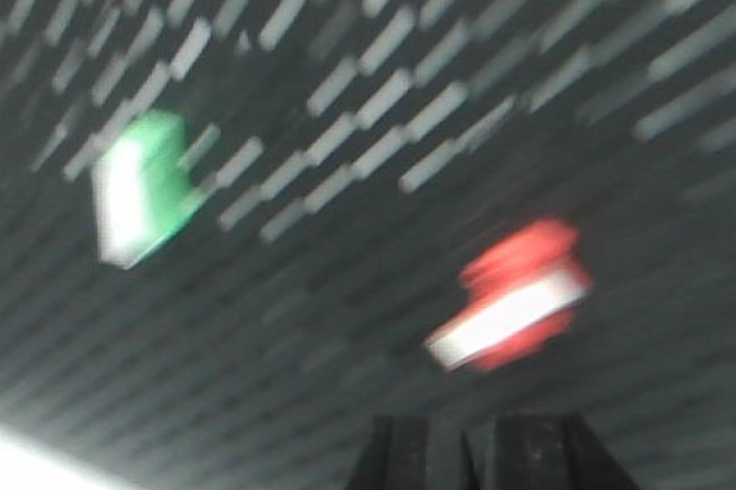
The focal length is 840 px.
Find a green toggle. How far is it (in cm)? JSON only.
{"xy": [144, 186], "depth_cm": 28.0}
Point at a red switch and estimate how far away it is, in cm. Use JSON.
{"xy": [516, 297], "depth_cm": 25.6}
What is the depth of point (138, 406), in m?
0.34
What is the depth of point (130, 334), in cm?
31.9
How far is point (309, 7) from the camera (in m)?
0.24
